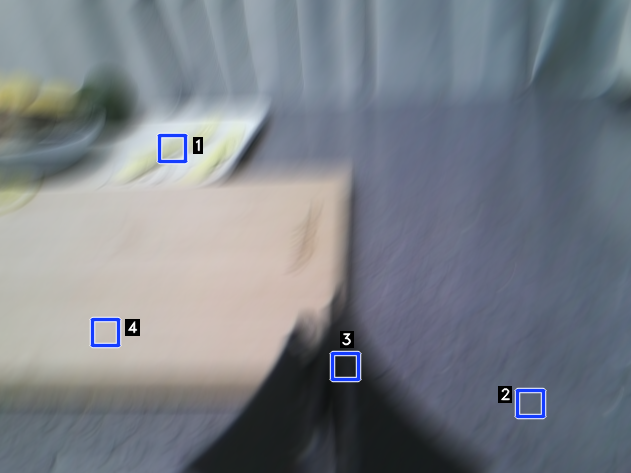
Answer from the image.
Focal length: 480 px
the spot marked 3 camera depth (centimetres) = 9
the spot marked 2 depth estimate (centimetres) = 20
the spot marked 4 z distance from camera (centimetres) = 24
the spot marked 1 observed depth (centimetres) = 54
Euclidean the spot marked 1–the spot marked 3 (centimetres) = 49
